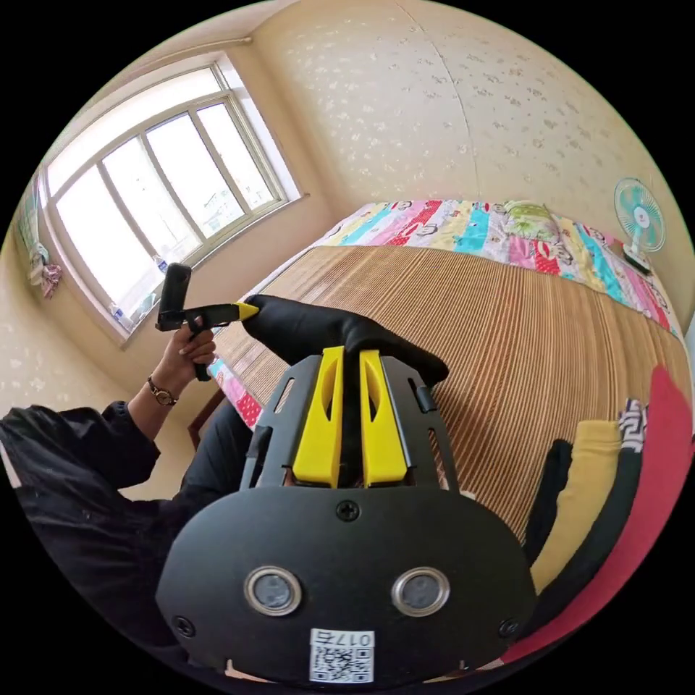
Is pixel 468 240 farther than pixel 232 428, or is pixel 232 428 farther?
pixel 468 240

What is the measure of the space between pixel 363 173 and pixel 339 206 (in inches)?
18.35

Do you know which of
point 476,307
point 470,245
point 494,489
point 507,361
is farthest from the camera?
point 470,245

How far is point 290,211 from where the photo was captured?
1.523 meters

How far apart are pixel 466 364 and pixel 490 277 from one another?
0.382m

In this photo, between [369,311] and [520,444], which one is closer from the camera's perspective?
[520,444]

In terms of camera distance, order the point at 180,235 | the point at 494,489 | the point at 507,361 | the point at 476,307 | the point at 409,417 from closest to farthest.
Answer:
the point at 409,417 < the point at 494,489 < the point at 507,361 < the point at 476,307 < the point at 180,235

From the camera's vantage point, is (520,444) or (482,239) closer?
(520,444)

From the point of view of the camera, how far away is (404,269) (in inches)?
28.91

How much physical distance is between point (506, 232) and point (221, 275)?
187.4 cm

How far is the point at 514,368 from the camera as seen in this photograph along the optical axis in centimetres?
37.7

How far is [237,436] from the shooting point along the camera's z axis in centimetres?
54.7

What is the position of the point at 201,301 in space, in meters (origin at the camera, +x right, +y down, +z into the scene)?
(-1.103, -0.399, 1.279)

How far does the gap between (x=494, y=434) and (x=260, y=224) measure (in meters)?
1.924

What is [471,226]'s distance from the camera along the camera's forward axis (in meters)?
0.833

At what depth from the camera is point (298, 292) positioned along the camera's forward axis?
0.913m

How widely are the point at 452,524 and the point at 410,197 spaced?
190.1 centimetres

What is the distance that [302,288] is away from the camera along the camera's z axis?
0.926 meters

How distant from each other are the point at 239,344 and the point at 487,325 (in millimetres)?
917

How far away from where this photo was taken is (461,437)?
346 mm

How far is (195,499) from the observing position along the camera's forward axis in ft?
1.234

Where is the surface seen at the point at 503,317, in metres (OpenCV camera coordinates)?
(0.439, -0.103, 0.466)

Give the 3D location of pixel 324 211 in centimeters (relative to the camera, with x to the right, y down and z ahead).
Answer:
(-22.6, -143.0, 173.6)
